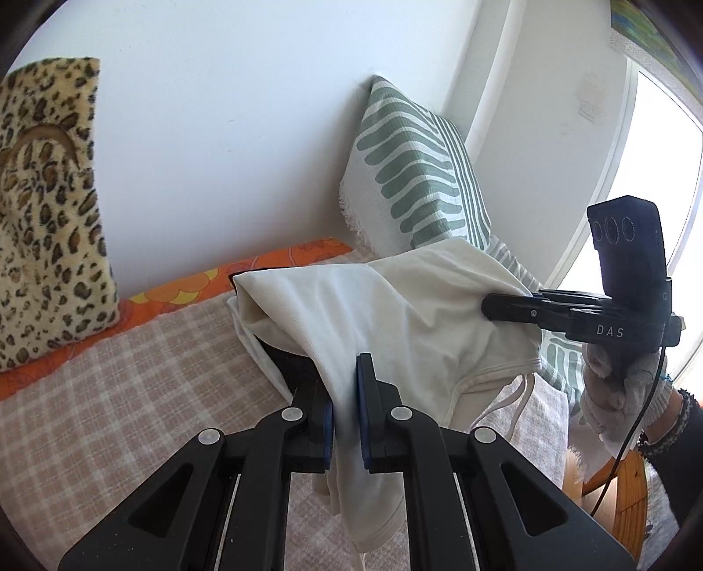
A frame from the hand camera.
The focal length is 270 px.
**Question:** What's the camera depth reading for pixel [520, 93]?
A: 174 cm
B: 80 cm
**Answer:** B

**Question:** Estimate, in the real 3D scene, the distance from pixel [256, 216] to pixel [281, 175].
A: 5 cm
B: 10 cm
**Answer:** B

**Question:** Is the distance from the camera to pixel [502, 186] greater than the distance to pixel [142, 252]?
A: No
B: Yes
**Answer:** B

